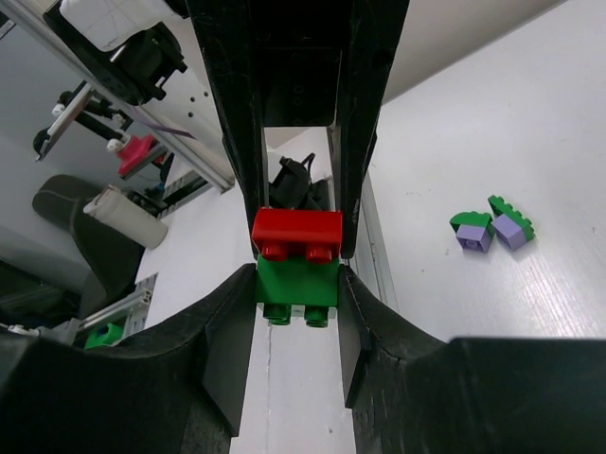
1. If the green lego at <499, 207> and the red lego at <282, 232> were lined up directly in front of the lens without changing how far each is from it, which would be at least partly hidden, the red lego at <282, 232> or the green lego at <499, 207>?
the green lego
2. After rotating this photo by 180 degrees, is the red lego at <282, 232> to the right or left of the green lego at <499, 207>?
right
